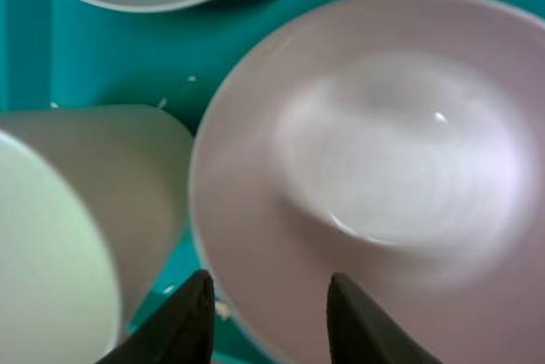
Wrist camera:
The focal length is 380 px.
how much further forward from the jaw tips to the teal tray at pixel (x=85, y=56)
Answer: 9.2 centimetres
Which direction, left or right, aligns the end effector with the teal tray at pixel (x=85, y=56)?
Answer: left
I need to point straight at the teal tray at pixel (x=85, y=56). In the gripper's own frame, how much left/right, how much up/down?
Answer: 8.0 centimetres left and 4.2 centimetres up
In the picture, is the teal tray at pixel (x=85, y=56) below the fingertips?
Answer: no
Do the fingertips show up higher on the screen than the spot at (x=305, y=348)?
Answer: yes
